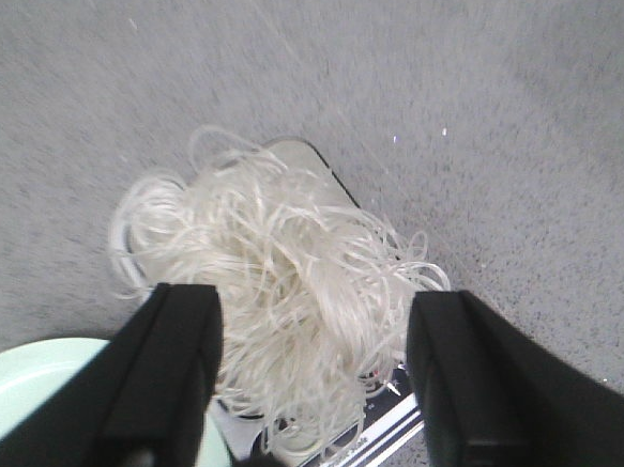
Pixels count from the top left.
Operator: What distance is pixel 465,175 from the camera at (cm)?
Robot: approximately 40.6 cm
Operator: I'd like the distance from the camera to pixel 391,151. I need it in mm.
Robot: approximately 407 mm
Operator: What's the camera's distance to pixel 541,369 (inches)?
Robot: approximately 3.2 in
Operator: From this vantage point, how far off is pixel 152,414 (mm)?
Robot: approximately 77 mm
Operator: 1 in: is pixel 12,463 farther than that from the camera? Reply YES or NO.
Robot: YES
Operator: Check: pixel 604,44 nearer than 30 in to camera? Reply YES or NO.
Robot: YES
